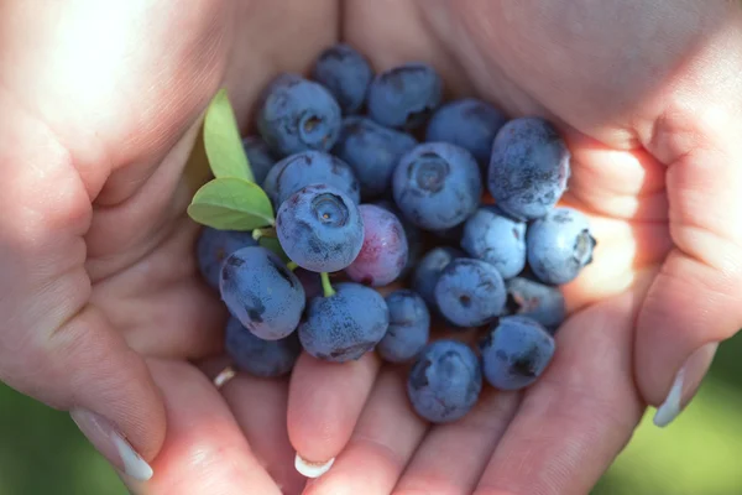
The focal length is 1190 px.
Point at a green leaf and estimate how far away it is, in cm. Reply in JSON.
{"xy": [225, 140], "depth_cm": 20.9}
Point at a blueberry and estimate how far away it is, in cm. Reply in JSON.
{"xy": [528, 167], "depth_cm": 21.3}
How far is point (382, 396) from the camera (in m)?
0.21
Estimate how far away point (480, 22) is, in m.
0.23
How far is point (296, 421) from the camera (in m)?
0.20
